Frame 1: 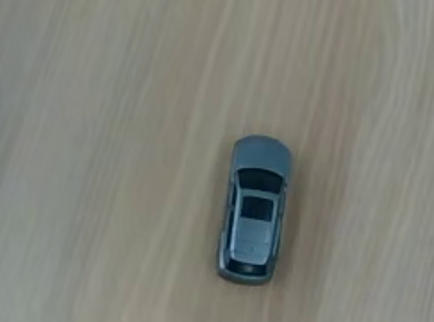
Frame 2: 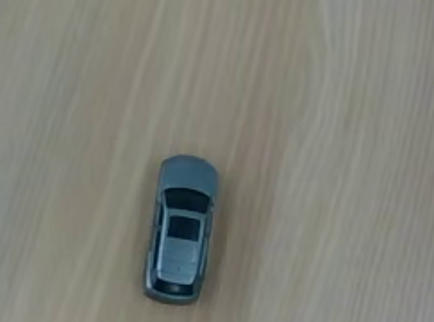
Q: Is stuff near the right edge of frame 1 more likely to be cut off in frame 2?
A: no
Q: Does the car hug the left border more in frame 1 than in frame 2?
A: no
